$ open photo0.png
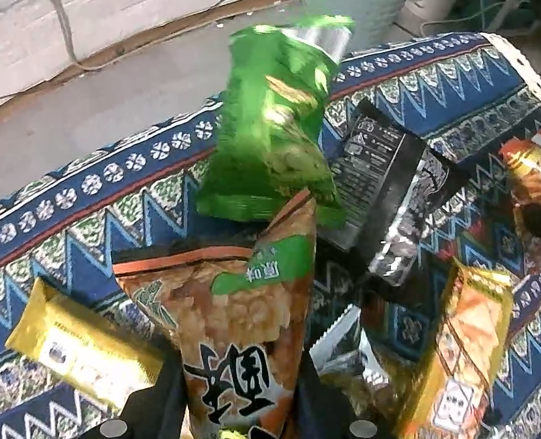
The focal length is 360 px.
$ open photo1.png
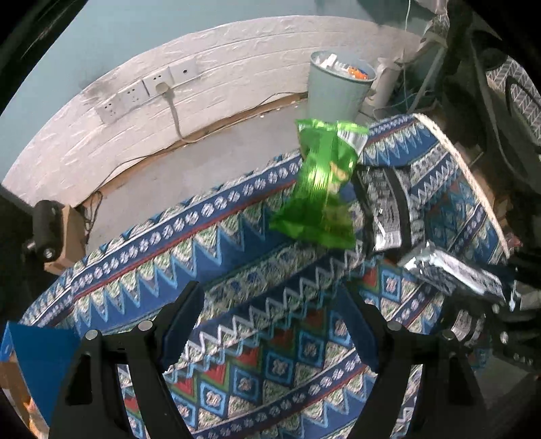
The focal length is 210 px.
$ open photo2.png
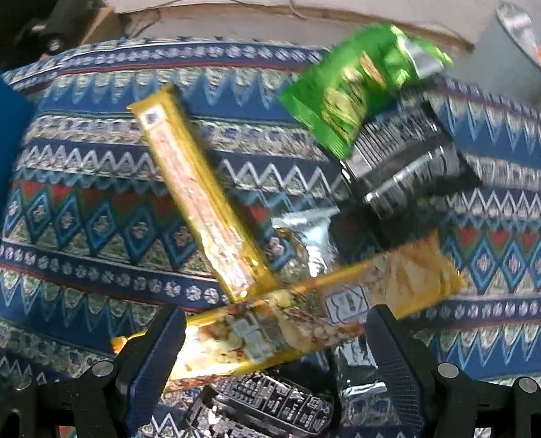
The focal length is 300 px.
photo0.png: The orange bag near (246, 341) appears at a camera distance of nine centimetres.
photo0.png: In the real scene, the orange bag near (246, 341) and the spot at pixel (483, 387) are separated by thirteen centimetres, point to point.
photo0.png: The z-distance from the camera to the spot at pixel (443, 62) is twenty-six centimetres.
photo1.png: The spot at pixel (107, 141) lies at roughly fifty centimetres from the camera.
